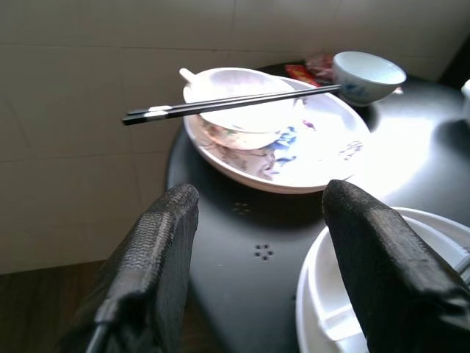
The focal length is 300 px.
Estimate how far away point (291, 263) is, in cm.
25.0
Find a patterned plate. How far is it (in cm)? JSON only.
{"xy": [308, 151], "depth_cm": 34.9}
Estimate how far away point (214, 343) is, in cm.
20.4
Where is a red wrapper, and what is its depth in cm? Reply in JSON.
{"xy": [300, 73], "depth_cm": 48.9}
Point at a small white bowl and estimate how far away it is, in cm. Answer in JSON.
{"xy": [250, 120], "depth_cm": 31.5}
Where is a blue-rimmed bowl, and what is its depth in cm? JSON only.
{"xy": [367, 73], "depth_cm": 43.3}
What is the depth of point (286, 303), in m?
0.224
